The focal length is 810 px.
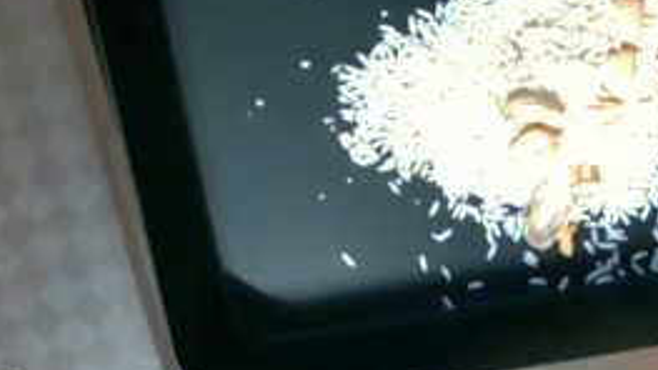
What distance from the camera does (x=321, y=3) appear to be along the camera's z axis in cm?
28.7

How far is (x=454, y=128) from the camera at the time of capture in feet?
0.95

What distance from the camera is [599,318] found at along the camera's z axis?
11.48 inches

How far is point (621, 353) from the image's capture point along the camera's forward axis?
27.7cm

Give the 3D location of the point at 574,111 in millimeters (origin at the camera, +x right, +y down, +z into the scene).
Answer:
(87, -26, 279)

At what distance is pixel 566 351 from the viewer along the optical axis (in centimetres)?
28.2

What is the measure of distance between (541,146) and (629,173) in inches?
1.37

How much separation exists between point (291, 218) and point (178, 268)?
0.04 metres

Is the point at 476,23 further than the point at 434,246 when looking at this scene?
No

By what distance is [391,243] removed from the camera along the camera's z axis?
0.30m

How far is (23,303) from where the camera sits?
0.32 metres

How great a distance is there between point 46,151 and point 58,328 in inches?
2.69

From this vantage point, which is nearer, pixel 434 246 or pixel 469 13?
pixel 469 13

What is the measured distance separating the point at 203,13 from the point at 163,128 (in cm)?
4.3

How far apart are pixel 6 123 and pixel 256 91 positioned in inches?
3.62

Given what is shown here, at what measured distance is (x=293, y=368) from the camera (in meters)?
0.30

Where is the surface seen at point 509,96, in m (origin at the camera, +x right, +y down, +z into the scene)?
(0.064, -0.032, 0.282)

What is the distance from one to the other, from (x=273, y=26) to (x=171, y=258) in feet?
0.29

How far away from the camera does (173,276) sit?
0.29 meters

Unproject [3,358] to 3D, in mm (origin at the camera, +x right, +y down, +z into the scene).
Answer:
(-122, 66, 327)
